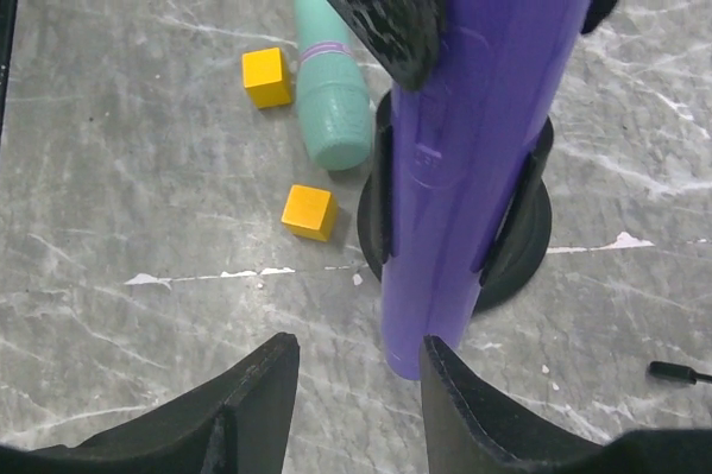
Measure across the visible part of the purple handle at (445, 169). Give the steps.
Real span ≈ 2.9 cm
Edges: (394, 149), (510, 194)
Span in pixels = √((510 - 394)² + (194 - 149)²) = 124 px
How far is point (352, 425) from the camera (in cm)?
29.9
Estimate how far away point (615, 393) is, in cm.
28.7
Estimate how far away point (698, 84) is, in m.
0.320
